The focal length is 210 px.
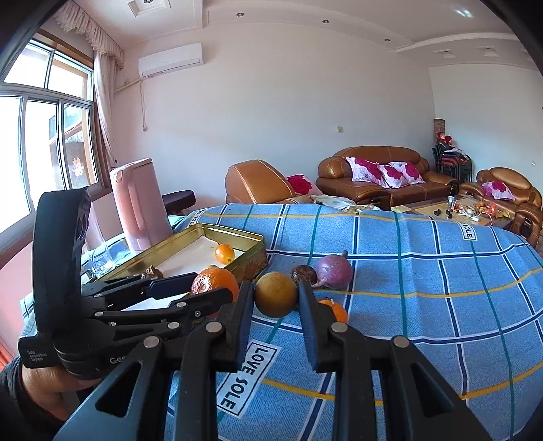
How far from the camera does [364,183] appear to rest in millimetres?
2093

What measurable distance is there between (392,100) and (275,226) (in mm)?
3590

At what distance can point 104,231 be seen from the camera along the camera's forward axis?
5.502 ft

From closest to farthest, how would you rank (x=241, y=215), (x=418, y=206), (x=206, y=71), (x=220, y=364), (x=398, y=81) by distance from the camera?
(x=220, y=364) → (x=241, y=215) → (x=418, y=206) → (x=206, y=71) → (x=398, y=81)

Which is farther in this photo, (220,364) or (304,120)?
(304,120)

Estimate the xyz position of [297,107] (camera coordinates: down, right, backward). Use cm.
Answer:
(-162.1, 29.6, -231.1)

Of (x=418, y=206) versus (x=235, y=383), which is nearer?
(x=235, y=383)

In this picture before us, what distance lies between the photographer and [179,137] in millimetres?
2115

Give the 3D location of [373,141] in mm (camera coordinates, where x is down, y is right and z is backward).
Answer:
(-1415, 1521, -2703)

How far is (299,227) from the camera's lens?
39.8 centimetres

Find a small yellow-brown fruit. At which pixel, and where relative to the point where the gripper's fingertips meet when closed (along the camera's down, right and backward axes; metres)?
[276,294], offset (-0.003, 0.000, 0.018)

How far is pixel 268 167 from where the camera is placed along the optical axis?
1439 millimetres

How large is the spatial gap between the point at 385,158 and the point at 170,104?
2.91 metres

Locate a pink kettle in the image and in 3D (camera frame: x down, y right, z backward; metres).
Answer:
[140, 204], at (-0.070, -0.314, -0.414)

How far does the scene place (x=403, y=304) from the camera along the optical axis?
0.23 m

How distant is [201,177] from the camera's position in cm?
237.7

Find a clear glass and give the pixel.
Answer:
(98, 260)

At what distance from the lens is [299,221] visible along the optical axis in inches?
15.89

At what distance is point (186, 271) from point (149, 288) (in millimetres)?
208

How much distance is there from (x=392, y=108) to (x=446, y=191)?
158.7 centimetres
